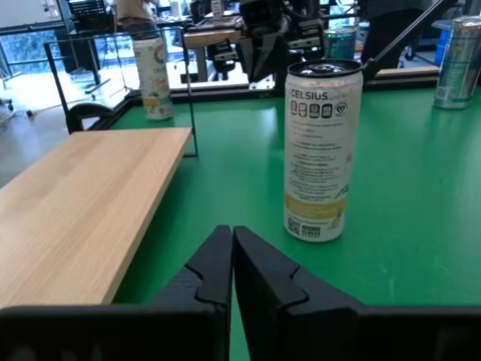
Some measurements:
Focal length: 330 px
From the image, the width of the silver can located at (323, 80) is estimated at 5.3 cm.
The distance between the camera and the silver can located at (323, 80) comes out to 23.7 cm.
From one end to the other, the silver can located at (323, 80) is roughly 16.3 cm.
